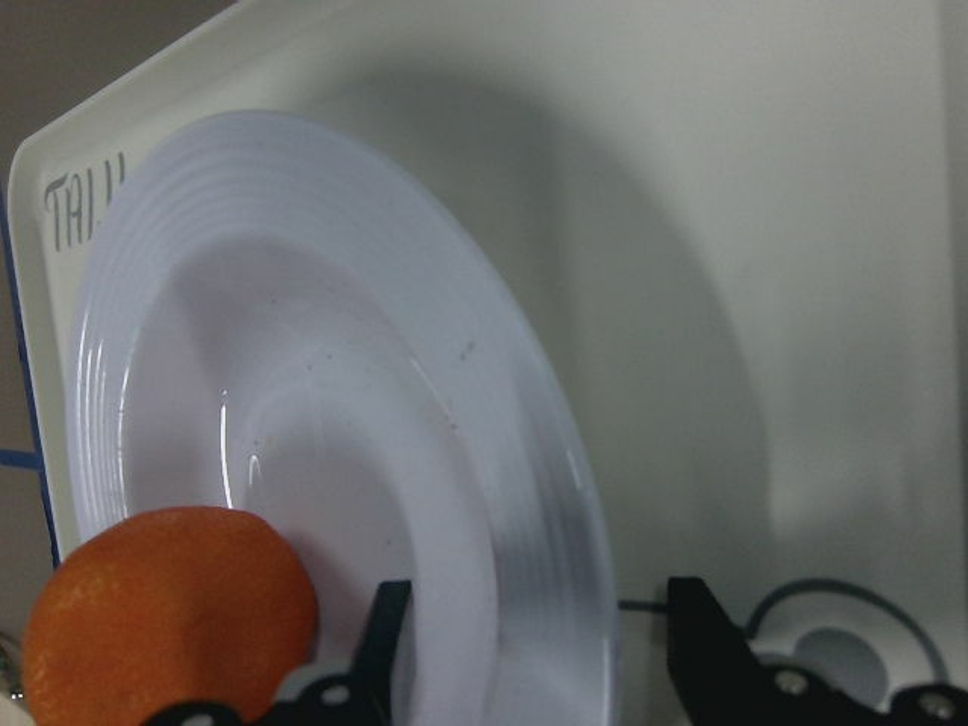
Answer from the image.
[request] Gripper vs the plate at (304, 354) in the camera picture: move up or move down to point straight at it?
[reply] up
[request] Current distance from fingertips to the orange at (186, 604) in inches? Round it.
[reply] 4
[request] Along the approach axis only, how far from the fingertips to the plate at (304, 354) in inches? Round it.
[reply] 2
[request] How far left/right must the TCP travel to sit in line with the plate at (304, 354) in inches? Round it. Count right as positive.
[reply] -3
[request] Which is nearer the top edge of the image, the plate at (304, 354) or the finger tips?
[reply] the plate at (304, 354)
